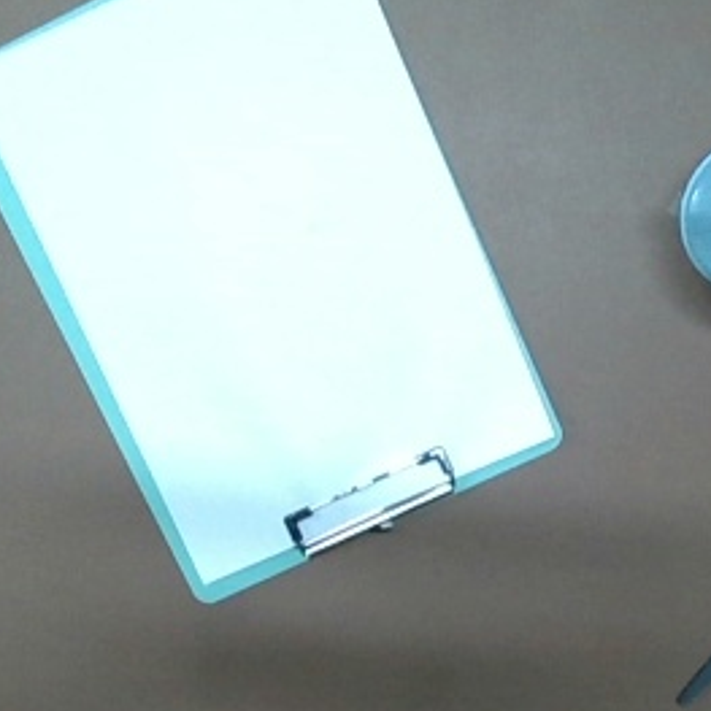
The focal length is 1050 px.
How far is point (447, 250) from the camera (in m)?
0.550
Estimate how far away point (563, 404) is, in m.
0.565
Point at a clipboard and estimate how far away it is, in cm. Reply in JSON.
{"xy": [212, 163], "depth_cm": 54.3}
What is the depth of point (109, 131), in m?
0.541
